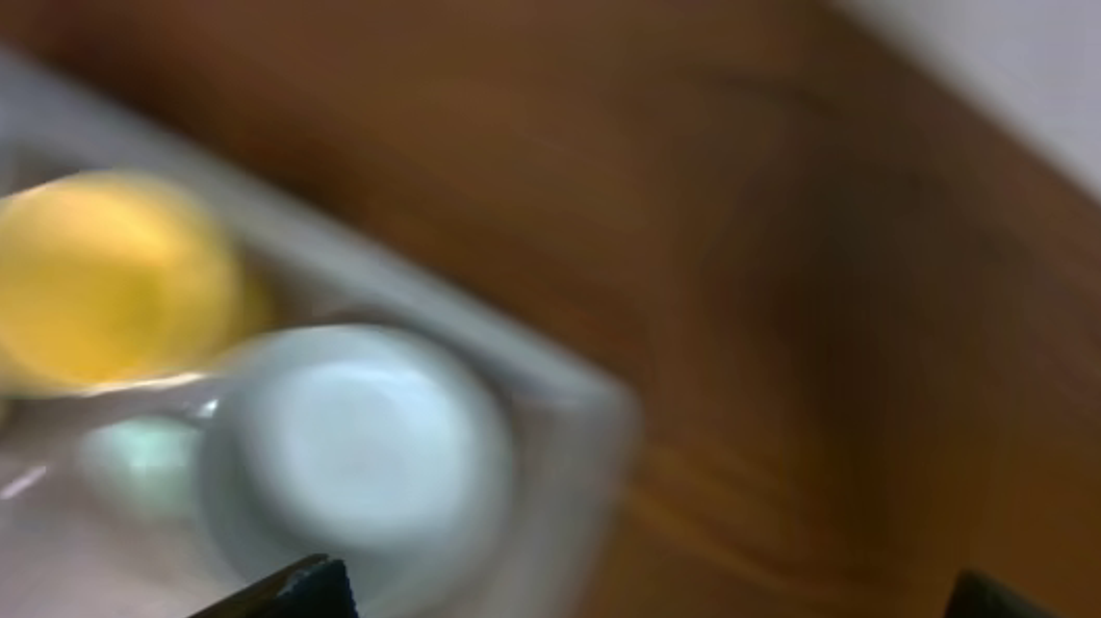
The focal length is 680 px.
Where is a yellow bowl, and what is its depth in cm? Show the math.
Location: (111, 273)
Endpoints: (111, 173), (111, 385)
Apparent size = 385 − 173 = 212 px
Actual size ≈ 7.4 cm
Depth = focal length × actual size ÷ apparent size = 680 × 7.4 ÷ 212 = 23.7 cm
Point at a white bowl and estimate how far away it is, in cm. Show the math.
Location: (356, 469)
Endpoints: (214, 419), (502, 515)
Apparent size = √((502 − 214)² + (515 − 419)²) = 304 px
Actual size ≈ 14.3 cm
Depth = focal length × actual size ÷ apparent size = 680 × 14.3 ÷ 304 = 32.0 cm
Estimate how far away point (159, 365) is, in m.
0.233
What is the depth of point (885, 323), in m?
0.412
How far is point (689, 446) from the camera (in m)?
0.376
